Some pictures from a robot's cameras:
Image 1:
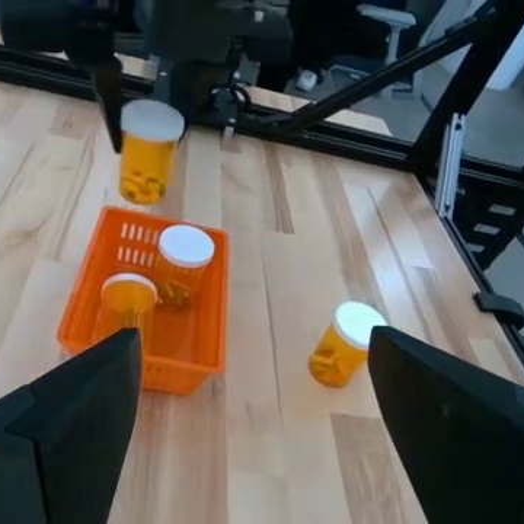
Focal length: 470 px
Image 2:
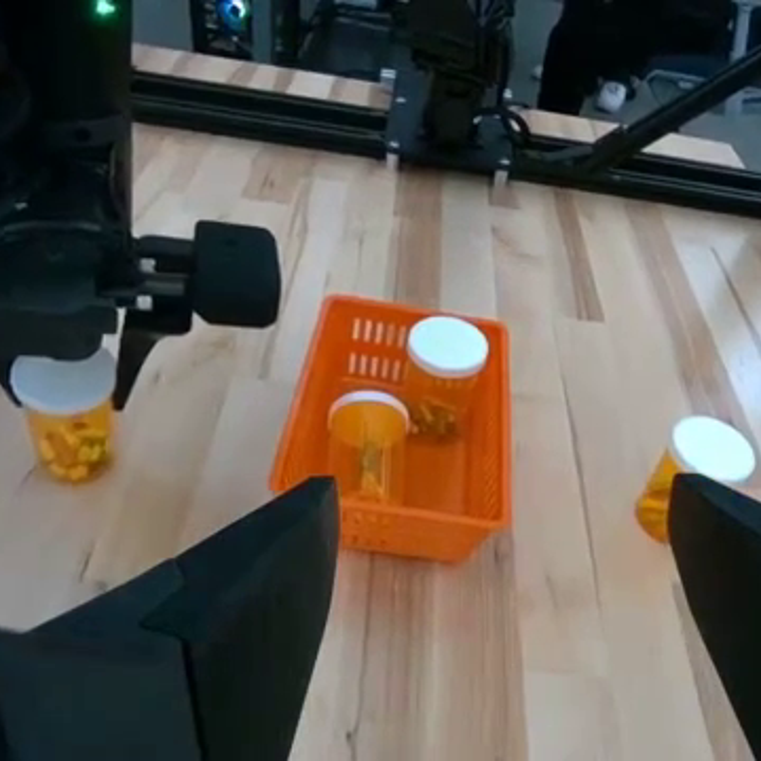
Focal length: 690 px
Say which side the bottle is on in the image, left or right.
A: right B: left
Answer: B
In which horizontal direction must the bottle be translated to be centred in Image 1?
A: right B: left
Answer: B
